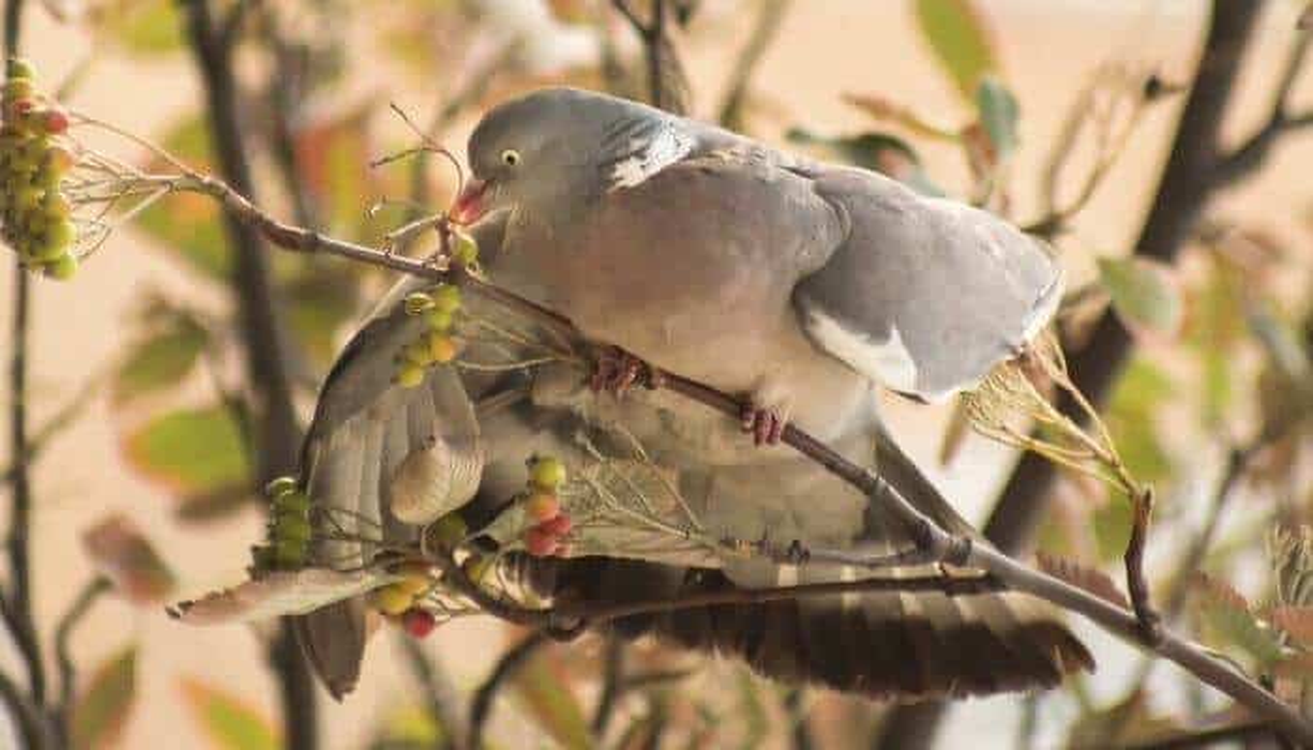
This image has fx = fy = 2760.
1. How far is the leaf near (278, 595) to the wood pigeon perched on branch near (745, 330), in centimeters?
26.6 cm.
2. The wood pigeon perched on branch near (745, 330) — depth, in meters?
1.212 m.
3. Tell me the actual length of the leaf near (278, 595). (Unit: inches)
3.5 in.
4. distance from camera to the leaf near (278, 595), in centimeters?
104.8 cm.
